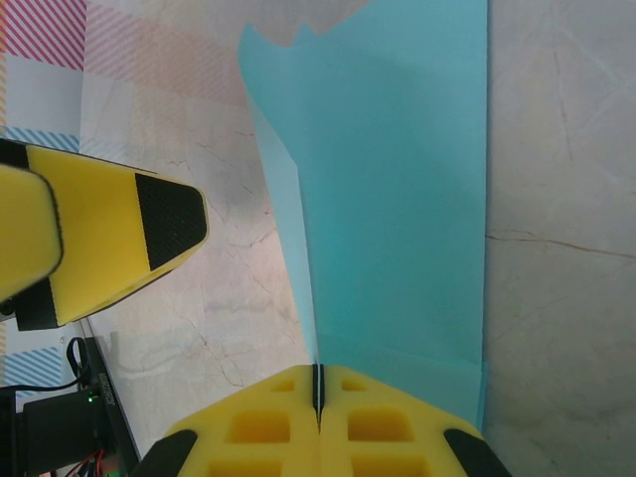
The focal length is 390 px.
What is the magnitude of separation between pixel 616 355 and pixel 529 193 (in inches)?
1.34

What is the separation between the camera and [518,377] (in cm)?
8.3

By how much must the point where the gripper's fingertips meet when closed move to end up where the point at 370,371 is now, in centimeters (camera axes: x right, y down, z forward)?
(1.5, 0.4, 2.3)

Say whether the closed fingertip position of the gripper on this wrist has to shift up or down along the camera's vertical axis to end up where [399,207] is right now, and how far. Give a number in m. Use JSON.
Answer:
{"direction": "up", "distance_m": 0.044}

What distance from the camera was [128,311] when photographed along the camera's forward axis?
323 millimetres

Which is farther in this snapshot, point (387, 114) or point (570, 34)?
point (387, 114)

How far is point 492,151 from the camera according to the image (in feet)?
0.29

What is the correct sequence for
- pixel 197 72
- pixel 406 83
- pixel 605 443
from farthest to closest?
pixel 197 72
pixel 406 83
pixel 605 443

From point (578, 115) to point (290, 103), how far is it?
96mm

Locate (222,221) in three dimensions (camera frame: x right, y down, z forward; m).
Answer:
(-0.044, -0.009, 0.190)

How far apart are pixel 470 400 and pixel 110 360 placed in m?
0.38

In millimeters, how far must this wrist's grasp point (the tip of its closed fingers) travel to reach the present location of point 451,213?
53

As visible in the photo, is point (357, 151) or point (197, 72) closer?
point (357, 151)

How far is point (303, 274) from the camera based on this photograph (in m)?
0.14

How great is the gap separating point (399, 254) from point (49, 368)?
2.295 feet

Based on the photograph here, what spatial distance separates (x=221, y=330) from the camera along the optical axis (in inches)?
7.56

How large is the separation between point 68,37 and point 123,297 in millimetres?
505

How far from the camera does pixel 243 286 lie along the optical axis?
0.571 ft

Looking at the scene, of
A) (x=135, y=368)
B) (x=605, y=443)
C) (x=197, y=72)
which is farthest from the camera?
(x=135, y=368)

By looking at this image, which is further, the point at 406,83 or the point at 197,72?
the point at 197,72

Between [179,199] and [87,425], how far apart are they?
338 mm

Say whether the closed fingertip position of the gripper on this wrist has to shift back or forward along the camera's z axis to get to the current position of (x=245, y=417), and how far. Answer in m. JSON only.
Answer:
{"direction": "back", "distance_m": 0.024}

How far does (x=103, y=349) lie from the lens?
0.40m

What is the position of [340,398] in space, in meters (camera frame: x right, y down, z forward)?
(0.005, 0.030, 0.072)

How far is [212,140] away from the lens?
0.20m

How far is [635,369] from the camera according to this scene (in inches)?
2.68

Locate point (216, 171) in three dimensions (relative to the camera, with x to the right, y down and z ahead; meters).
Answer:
(-0.048, -0.034, 0.194)
